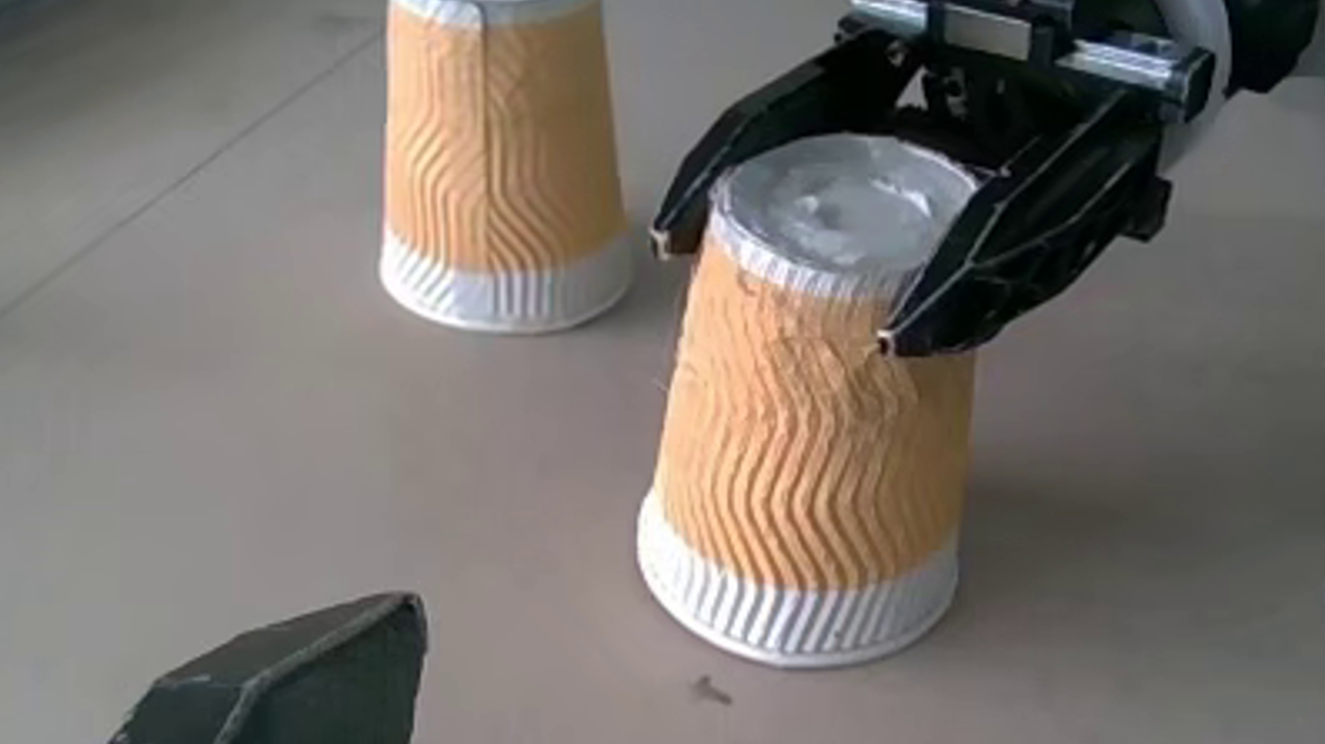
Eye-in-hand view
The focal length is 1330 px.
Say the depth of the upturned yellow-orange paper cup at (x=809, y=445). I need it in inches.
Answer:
It's about 9.7 inches away.
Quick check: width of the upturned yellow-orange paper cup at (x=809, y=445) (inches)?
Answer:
roughly 2.3 inches
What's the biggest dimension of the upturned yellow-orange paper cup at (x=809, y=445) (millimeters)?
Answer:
It comes to about 104 millimeters.
